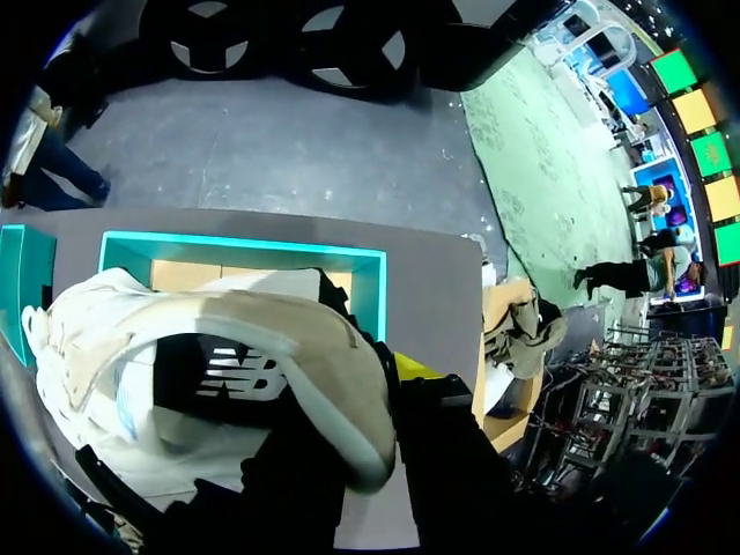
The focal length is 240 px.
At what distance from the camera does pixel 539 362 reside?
100.6 centimetres

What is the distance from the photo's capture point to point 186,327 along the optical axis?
6.2 cm

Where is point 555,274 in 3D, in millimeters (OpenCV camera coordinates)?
(1540, 72, 1688)

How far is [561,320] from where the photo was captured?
2.934 feet

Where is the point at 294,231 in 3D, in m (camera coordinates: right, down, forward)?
(-0.130, -0.055, 0.378)

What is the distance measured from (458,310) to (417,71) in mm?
1529

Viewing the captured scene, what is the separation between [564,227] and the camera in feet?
6.014

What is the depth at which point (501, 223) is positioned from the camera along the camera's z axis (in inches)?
60.52

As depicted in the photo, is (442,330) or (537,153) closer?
(442,330)

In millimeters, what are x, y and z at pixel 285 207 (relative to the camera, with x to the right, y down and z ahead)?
(-440, -286, 1116)

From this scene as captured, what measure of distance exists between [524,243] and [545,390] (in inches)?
51.53

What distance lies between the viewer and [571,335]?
5.834 feet

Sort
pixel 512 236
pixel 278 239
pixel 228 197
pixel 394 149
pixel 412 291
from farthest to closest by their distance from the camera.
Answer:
pixel 512 236 → pixel 394 149 → pixel 228 197 → pixel 412 291 → pixel 278 239

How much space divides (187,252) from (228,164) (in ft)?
3.536

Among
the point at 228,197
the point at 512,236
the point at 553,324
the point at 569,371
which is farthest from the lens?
the point at 569,371

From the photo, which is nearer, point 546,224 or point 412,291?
point 412,291

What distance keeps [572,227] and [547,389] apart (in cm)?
160.7

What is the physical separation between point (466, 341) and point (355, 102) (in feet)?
4.927

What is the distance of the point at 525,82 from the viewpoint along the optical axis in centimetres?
222.8

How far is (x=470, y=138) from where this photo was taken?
62.12 inches

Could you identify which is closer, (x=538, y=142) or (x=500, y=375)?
(x=500, y=375)

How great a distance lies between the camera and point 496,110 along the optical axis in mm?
1773

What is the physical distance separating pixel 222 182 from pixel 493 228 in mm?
1655
